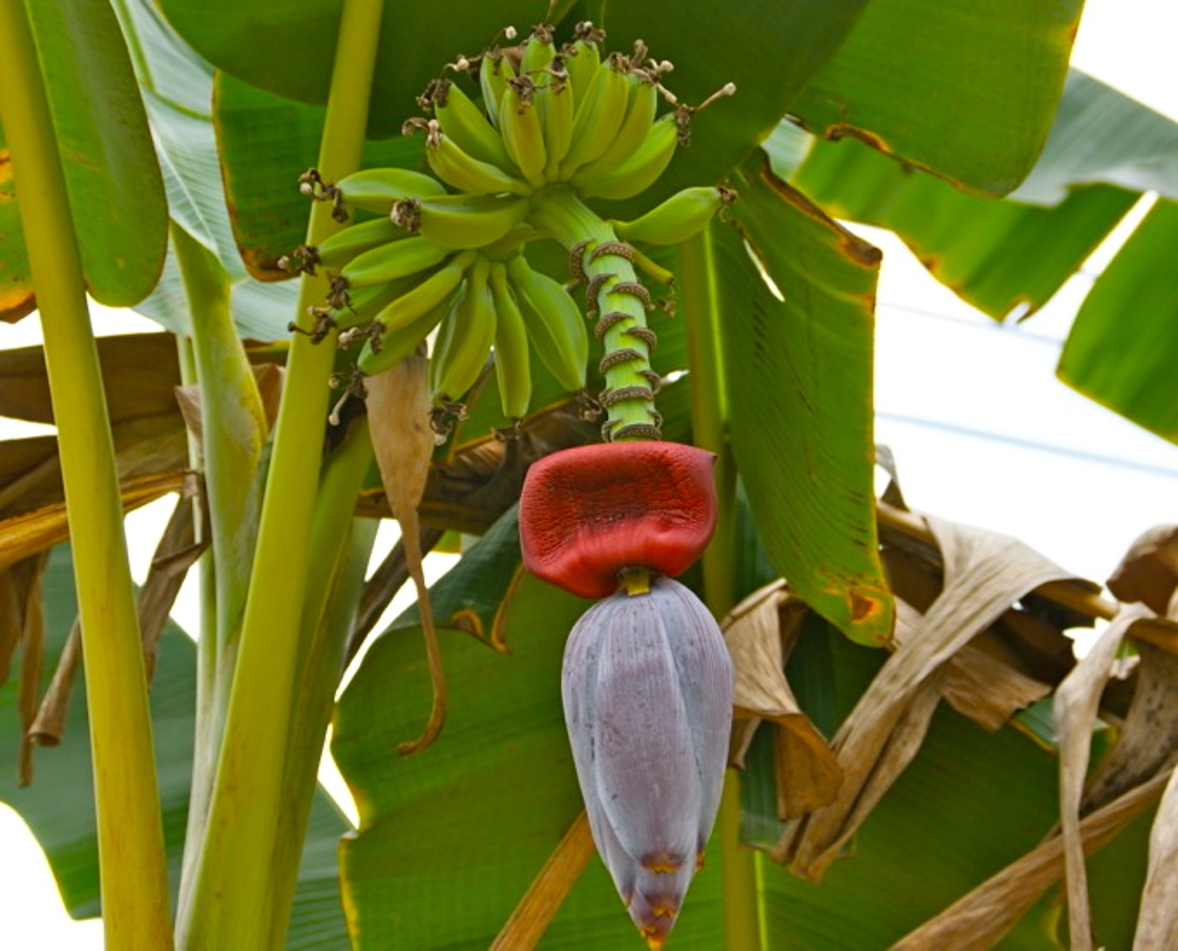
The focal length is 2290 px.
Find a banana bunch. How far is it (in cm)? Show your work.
Position in the image: (501, 213)
Edges: (359, 355), (667, 64)
Span in pixels = √((667 - 359)² + (355 - 64)²) = 424 px
True span ≈ 29.1 cm
Depth = focal length · true span / span in pixels = 2290 · 29.1 / 424 = 157.2 cm
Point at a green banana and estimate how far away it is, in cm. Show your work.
Position in the image: (510, 347)
Edges: (499, 262), (518, 418)
Span in pixels = √((518 - 499)² + (418 - 262)²) = 157 px
True span ≈ 11.1 cm
Depth = focal length · true span / span in pixels = 2290 · 11.1 / 157 = 161.9 cm
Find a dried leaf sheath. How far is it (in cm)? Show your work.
Position in the image: (407, 489)
Edges: (397, 364), (432, 742)
Span in pixels = √((432 - 397)² + (742 - 364)²) = 380 px
True span ≈ 27.3 cm
Depth = focal length · true span / span in pixels = 2290 · 27.3 / 380 = 164.5 cm
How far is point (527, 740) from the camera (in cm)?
207.1
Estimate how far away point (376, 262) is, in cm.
155.1
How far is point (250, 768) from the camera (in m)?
1.62
